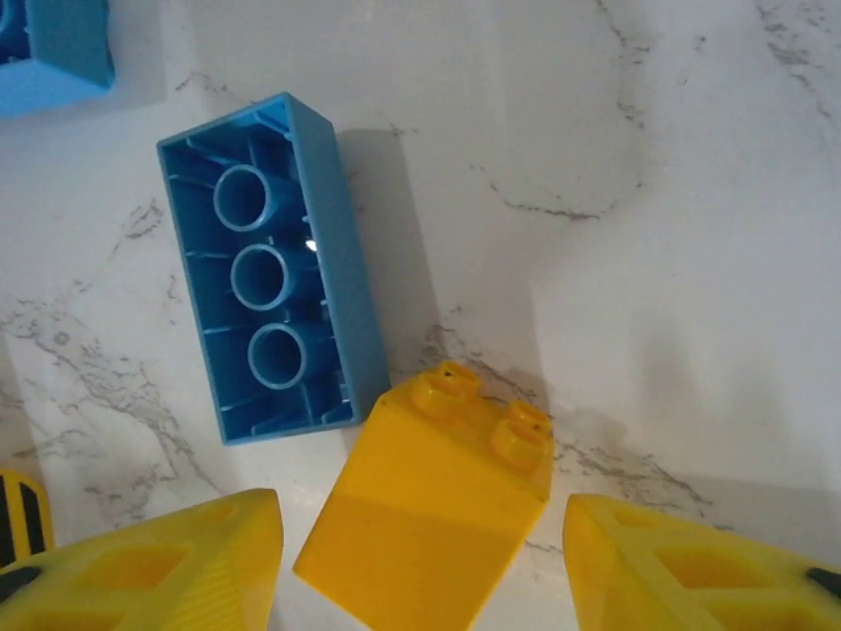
Input: If this photo were rotated 90 degrees clockwise, would the small yellow lego located at x=427, y=519 be below or above the blue oblong lego located at x=270, y=270?
Output: Below
Input: For someone standing across from the camera and looking straight back at it, is the small yellow lego located at x=427, y=519 to the left or right of the blue oblong lego located at x=270, y=270?
Output: Left
